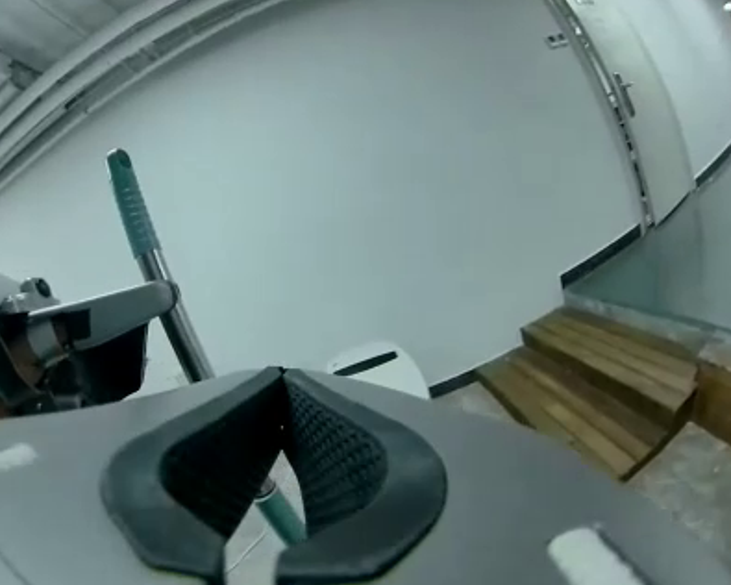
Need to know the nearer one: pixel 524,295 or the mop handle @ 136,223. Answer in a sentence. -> Of pixel 524,295 and the mop handle @ 136,223, the one in front from the camera's view is the mop handle @ 136,223.
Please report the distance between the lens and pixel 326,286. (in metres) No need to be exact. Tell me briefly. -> From the lens, pixel 326,286 is about 1.47 m away.
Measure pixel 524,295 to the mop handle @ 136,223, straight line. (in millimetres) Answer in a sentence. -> The vector from pixel 524,295 to the mop handle @ 136,223 has a length of 1842 mm.
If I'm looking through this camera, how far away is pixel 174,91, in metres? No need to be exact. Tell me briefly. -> Measured from the camera, pixel 174,91 is 1.10 m away.
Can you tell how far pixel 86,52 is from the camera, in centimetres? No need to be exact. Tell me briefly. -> The distance from the camera to pixel 86,52 is 58 cm.
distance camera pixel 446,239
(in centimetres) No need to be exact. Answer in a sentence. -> From where the picture was taken, pixel 446,239 is about 151 cm away.
